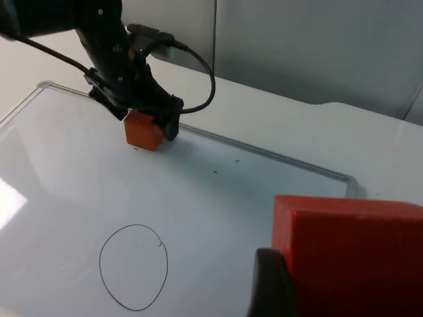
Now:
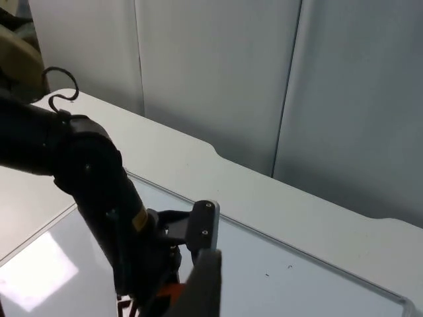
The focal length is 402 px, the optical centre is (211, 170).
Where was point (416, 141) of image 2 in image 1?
[355, 17]
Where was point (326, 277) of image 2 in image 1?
[273, 166]
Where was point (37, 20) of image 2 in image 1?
out of view
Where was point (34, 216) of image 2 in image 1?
out of view
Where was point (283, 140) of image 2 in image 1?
[221, 32]
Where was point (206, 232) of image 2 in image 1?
moved
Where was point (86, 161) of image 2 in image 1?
moved
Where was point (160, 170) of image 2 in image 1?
hidden
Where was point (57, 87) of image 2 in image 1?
out of view
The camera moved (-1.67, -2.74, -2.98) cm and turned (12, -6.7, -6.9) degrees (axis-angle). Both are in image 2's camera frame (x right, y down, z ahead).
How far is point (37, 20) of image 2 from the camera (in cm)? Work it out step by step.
In image 1: out of view, so can't triangulate
Depth: about 112.6 cm
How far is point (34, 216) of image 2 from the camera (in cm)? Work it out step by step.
In image 1: out of view, so can't triangulate
Depth: about 73.3 cm
